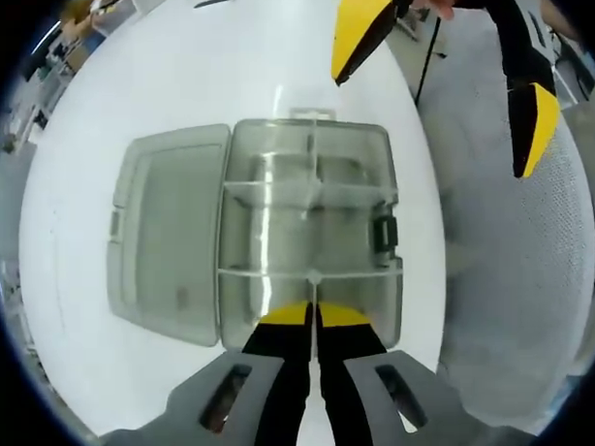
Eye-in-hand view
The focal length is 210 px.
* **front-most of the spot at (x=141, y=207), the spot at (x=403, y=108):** the spot at (x=141, y=207)
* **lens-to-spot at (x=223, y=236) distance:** 5in
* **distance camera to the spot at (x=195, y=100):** 8in
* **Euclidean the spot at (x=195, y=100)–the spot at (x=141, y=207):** 6in
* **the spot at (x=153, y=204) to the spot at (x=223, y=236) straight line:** 4in
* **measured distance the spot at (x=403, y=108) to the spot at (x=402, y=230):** 6in
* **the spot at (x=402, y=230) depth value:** 7in
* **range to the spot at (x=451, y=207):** 7in
